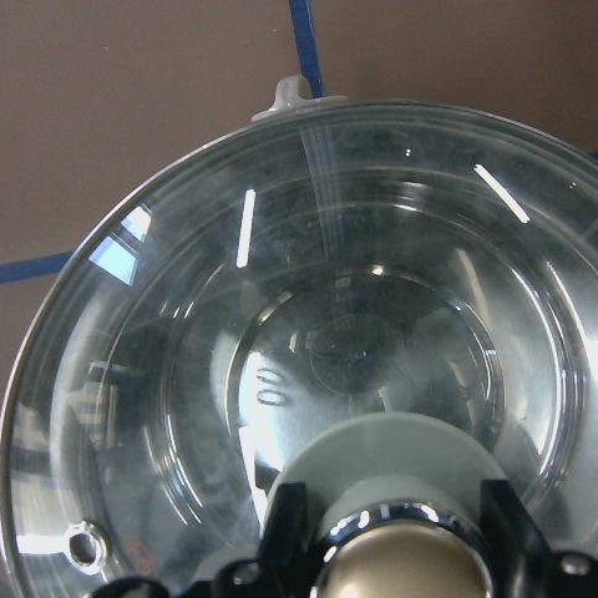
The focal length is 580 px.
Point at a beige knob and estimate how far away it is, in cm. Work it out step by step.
Pixel: (401, 567)
Edges: (333, 558), (477, 558)
Size in the image = 477 - 333 = 144 px
Real size ≈ 3.3 cm
Depth = focal length * real size / size in the image = 580 * 3.3 / 144 = 13.3 cm
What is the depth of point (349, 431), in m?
0.160
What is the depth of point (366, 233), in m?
0.240
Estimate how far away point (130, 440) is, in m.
0.215
